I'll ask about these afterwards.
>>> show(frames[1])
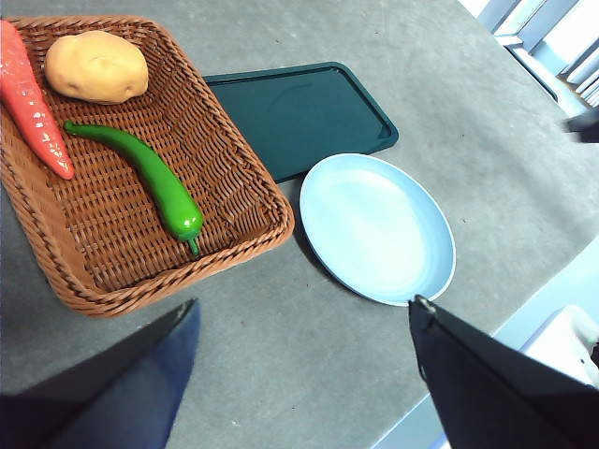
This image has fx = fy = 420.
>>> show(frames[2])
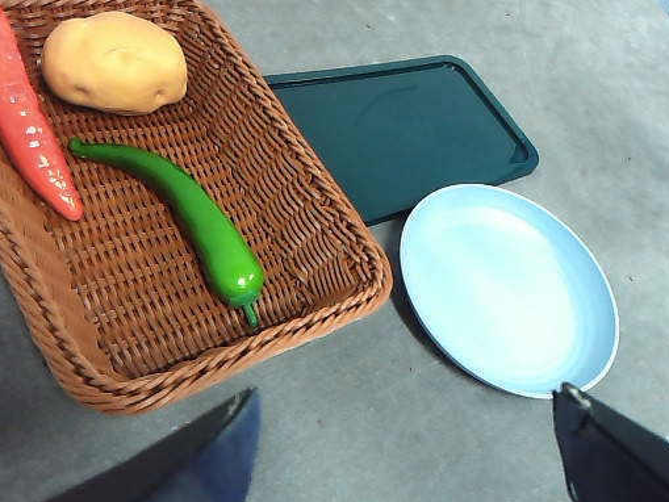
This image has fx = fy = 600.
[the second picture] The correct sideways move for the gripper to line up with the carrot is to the left.
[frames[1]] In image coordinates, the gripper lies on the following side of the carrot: right.
